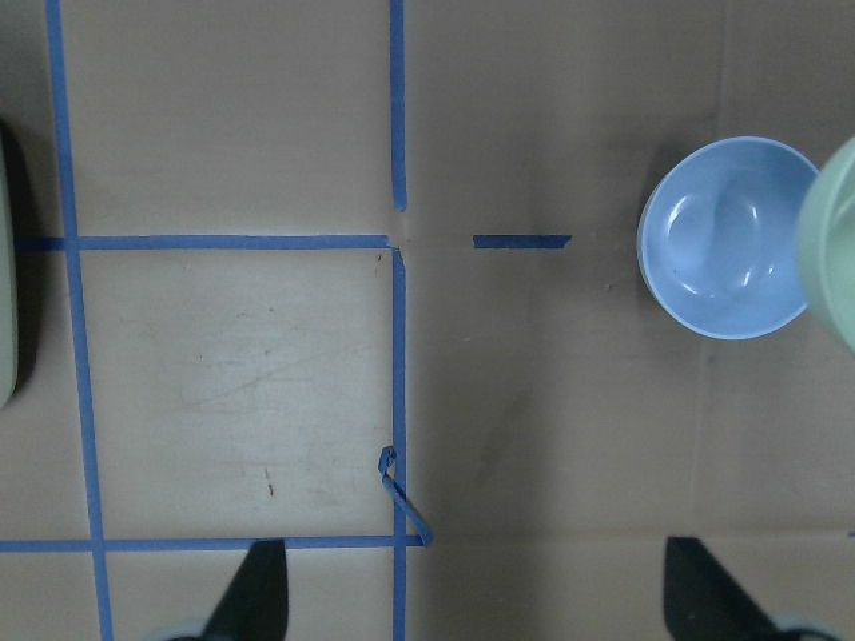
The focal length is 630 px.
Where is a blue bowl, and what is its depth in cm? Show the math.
Pixel: (719, 219)
Edges: (715, 336), (733, 138)
Size in the image = √((733 - 715)² + (336 - 138)²) = 199 px
True size ≈ 13.2 cm
Depth = focal length × true size / size in the image = 630 × 13.2 / 199 = 41.8 cm
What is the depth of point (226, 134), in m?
0.428
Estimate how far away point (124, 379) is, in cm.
45.8
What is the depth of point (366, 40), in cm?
41.8
